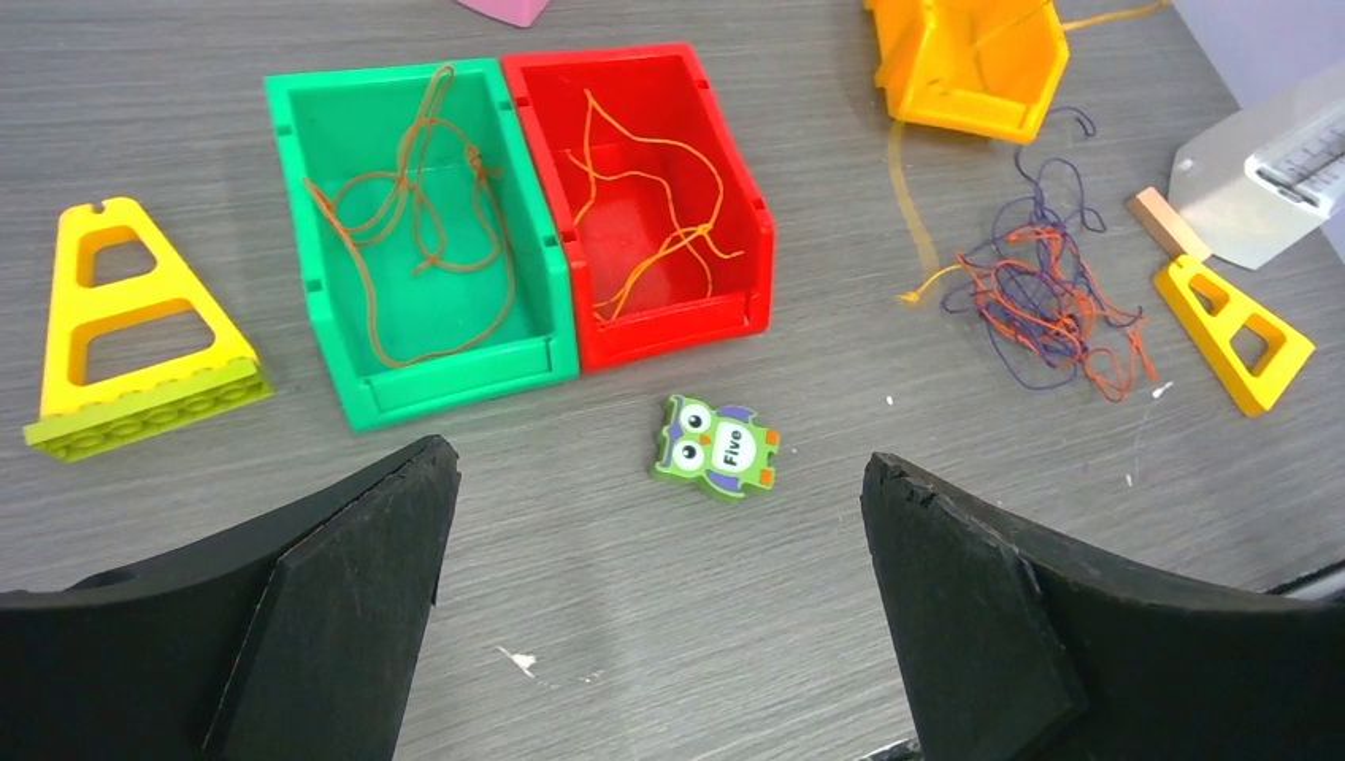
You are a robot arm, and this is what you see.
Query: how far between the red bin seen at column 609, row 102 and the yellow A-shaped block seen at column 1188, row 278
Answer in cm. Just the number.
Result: 48.0
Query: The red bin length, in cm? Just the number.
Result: 18.3
